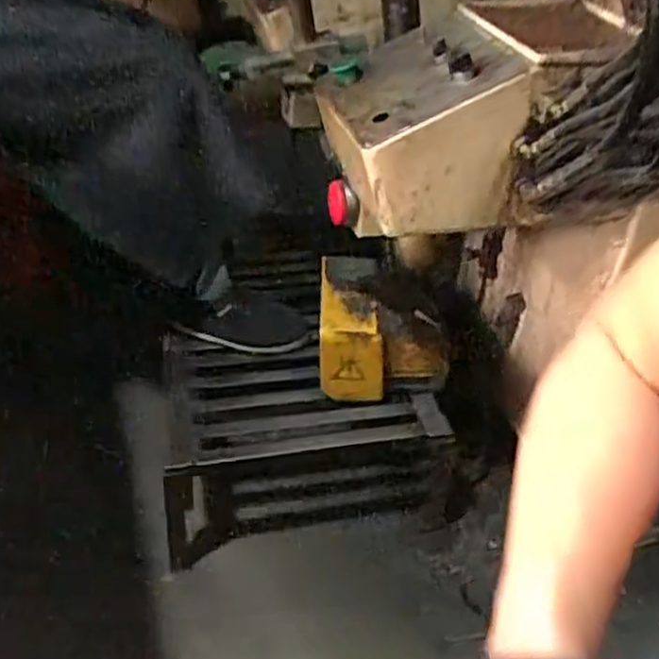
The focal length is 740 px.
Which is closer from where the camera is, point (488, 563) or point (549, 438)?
point (549, 438)

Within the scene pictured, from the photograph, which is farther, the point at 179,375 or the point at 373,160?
the point at 179,375

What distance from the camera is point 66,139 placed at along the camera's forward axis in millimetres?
1117

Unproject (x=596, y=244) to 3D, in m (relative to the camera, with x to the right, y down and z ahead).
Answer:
(0.398, -0.127, 1.093)

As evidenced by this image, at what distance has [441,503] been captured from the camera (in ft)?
4.457

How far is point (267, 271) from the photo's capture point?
1.466m

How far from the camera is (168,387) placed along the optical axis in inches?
48.34

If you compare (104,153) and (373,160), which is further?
(104,153)

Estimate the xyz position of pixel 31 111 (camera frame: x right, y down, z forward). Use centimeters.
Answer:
(-40.9, -29.9, 102.0)

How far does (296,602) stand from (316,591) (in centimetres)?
3.8

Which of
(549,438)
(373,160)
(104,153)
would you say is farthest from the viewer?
(104,153)

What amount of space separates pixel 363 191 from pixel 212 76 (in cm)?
30.2

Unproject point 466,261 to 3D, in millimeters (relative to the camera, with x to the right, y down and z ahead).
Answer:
(263, -129, 1409)

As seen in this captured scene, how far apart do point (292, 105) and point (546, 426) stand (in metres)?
1.135

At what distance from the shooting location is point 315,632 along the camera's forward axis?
126.7 cm

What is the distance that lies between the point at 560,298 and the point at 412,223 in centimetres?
43.5

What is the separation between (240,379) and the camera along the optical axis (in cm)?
128.2

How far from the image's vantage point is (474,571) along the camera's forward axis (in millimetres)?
1332

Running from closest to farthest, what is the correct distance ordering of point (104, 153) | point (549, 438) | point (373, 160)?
point (549, 438), point (373, 160), point (104, 153)

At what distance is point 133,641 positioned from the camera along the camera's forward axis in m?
1.099

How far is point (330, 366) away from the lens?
3.998 feet

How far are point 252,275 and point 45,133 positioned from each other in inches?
19.04

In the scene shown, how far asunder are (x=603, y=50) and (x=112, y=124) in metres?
0.695
